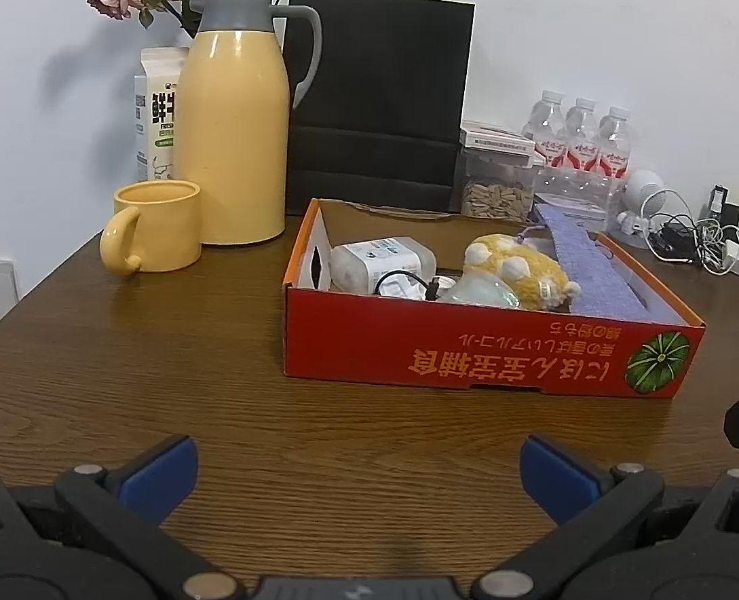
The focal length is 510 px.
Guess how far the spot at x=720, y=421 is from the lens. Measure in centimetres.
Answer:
34.7 cm
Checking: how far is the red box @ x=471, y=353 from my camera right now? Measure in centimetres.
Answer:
34.3 cm
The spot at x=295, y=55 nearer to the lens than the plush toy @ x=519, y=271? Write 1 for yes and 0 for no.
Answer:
0
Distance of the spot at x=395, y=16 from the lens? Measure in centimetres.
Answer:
60.6 cm
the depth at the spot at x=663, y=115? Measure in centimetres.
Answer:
76.0 cm
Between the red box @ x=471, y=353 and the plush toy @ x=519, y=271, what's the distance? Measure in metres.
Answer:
0.082 m
